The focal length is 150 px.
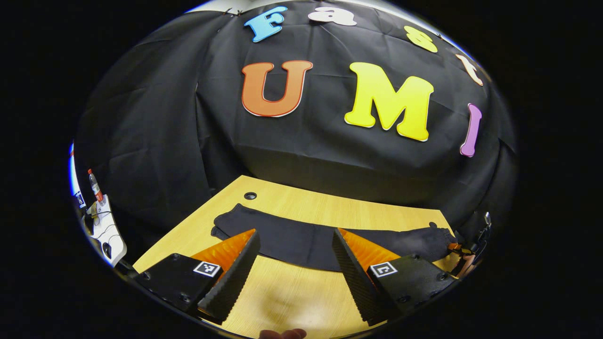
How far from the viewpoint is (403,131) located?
46.1 cm

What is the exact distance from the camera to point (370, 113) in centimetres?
47.7

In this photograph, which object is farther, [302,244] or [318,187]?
[318,187]

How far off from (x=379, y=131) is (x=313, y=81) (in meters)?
0.335

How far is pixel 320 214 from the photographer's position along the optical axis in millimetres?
556

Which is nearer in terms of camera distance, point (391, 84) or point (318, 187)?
point (391, 84)

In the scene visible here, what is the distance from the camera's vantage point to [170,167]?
1.889 ft

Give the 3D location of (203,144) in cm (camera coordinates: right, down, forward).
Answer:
(-52.7, -17.2, 69.2)

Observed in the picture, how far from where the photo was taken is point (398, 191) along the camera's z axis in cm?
57.9

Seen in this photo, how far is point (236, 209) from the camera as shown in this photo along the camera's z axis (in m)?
0.491

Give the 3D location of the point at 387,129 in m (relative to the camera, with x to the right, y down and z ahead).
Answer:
(0.330, -0.183, 0.482)

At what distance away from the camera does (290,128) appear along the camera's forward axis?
1.897ft

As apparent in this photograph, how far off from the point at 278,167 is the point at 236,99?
1.373ft

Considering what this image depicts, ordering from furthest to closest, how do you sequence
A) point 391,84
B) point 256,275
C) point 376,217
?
1. point 376,217
2. point 391,84
3. point 256,275

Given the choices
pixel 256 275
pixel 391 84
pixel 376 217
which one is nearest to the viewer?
pixel 256 275

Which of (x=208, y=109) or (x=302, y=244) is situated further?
(x=208, y=109)

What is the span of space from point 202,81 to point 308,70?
55.8 centimetres

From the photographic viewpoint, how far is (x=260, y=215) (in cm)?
49.1

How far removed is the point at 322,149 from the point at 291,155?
0.131 m

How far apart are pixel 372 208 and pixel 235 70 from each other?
982 millimetres

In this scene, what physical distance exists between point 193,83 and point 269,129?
0.568m

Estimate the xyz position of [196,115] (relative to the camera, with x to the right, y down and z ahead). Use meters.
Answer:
(-0.557, -0.347, 0.618)

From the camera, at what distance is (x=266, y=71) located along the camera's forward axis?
19.69 inches
